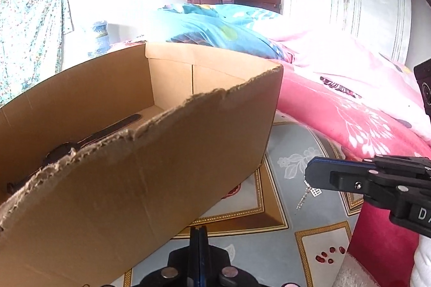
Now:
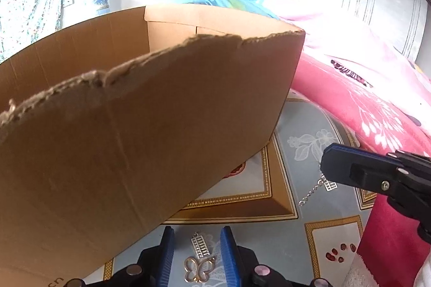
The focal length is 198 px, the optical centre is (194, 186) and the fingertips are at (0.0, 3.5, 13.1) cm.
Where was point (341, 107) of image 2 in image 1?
[328, 124]
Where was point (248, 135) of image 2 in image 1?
[239, 161]
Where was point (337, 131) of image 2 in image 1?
[323, 148]
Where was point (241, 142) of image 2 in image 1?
[235, 168]
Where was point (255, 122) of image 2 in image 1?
[244, 150]
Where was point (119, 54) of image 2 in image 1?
[124, 87]
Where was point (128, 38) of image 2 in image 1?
[132, 73]
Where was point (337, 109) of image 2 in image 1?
[324, 126]
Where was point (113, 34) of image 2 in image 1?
[117, 70]
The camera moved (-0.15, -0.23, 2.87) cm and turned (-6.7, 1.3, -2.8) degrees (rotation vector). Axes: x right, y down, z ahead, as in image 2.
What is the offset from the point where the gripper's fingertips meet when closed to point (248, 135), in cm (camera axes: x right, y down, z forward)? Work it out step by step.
Same point in image 1: (239, 161)
Lens distortion: small
With the camera's turn undone = (239, 161) rotated by (6.7, -1.3, 2.8) degrees = (237, 139)
Disparity in x = 237 - 248 = -11 px
Pixels from centre = 237 - 194 = 43 px
Depth = (focal length * move right - pixels from centre * move ahead) / disparity = (198 * (-0.15) - 43 * 2.87) / (-11) = (-29.7 - 123.41) / (-11) = -153.11 / (-11) = 13.9 cm
Right of the camera: about 3.9 cm
Down from the camera: about -3.7 cm
Offset = (right, down, depth) - fingertips = (3.9, -3.7, 13.9) - (0.0, 3.5, 13.1) = (3.9, -7.2, 0.8) cm
Would the fingertips close on that exact spot? no
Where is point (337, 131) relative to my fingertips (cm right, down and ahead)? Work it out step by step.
Same point in image 1: (323, 148)
Lens distortion: too large to triangulate
Depth: about 17.1 cm
Right of the camera: about 15.7 cm
Down from the camera: about -6.0 cm
Offset = (right, down, depth) - fingertips = (15.7, -6.0, 17.1) - (0.0, 3.5, 13.1) = (15.7, -9.5, 4.0) cm
Would the fingertips close on that exact spot? no
